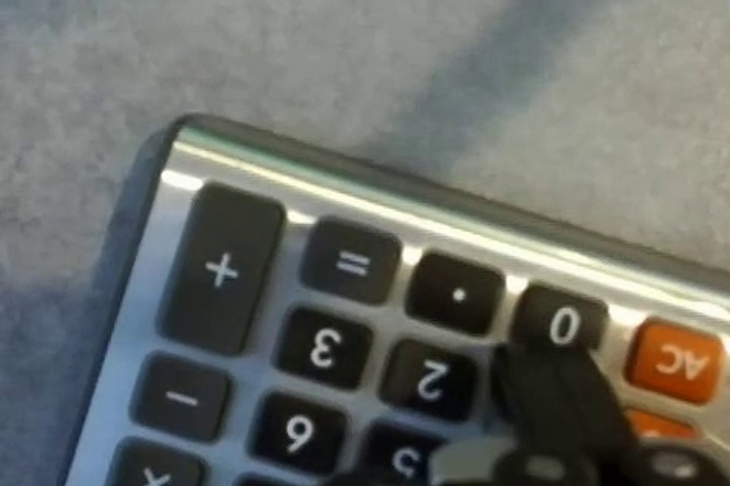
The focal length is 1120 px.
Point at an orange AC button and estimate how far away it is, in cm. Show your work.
Location: (675, 355)
Edge pixels: (632, 350), (719, 374)
Apparent size = sqrt((719 - 632)^2 + (374 - 350)^2) = 90 px
Actual size ≈ 1.4 cm
Distance = focal length * actual size / apparent size = 1120 * 1.4 / 90 = 17.4 cm
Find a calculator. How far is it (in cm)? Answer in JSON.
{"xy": [329, 282], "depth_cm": 17.6}
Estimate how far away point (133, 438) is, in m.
0.176
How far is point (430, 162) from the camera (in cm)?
18.7
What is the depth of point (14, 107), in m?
0.187
